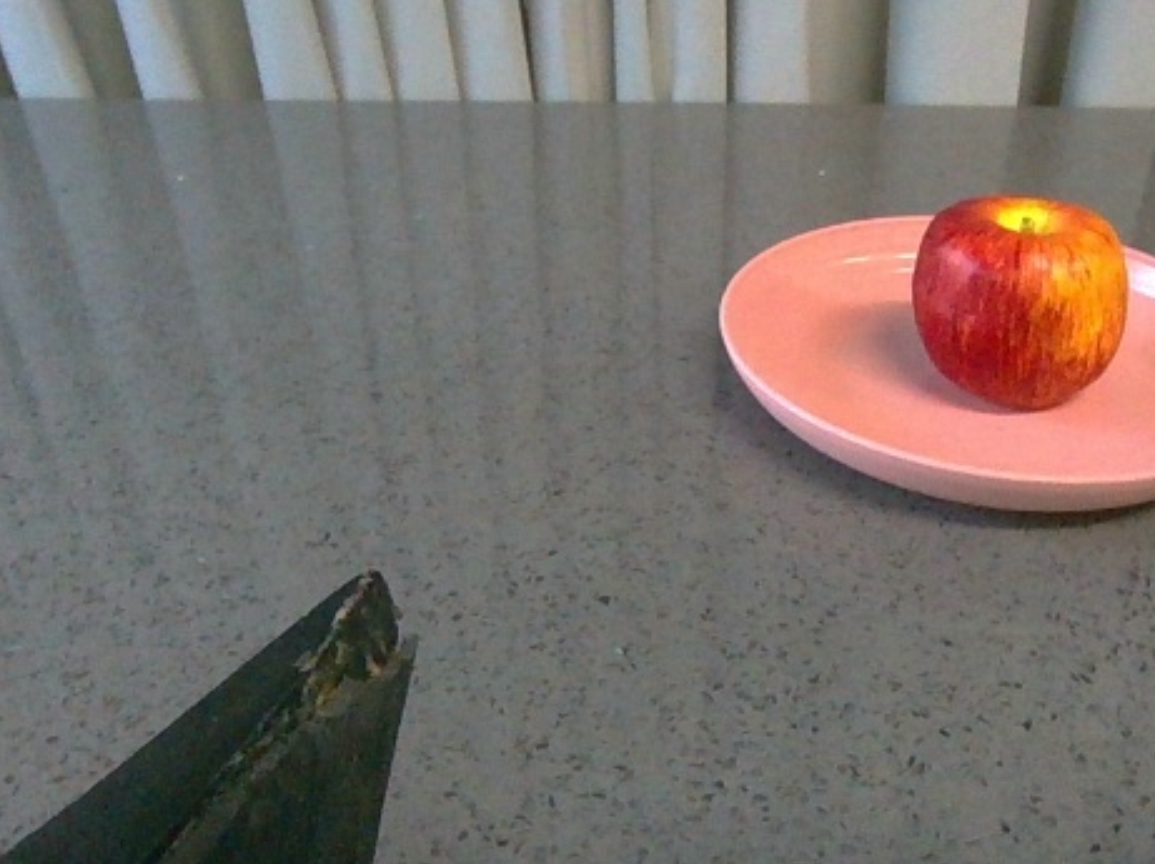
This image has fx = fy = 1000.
Which side of the frame should the arm head for if it wants to avoid the apple: left or right? left
Imagine wiping the image blank with a sideways stroke beginning at the right border. Does the apple vanish ahead of the centre point? yes
